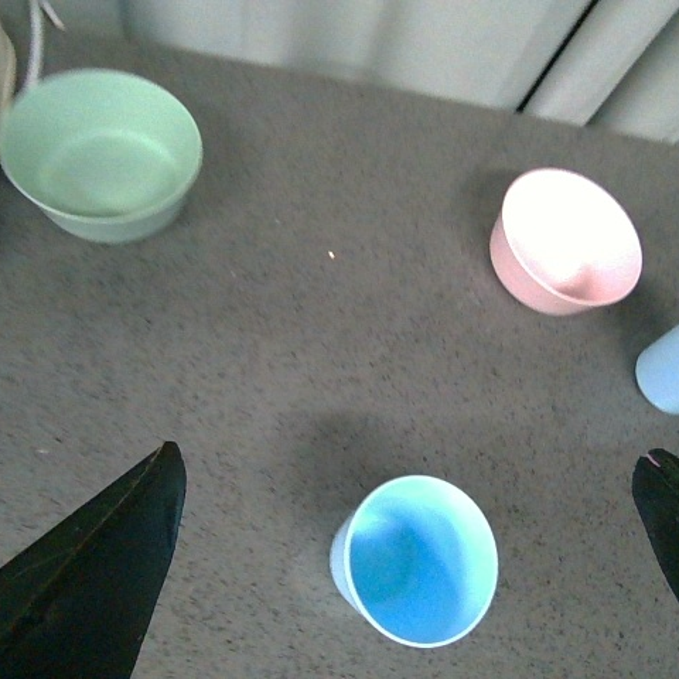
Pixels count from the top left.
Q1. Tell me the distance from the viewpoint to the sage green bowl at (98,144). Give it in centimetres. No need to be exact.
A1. 39 cm

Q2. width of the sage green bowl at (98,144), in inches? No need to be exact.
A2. 5 in

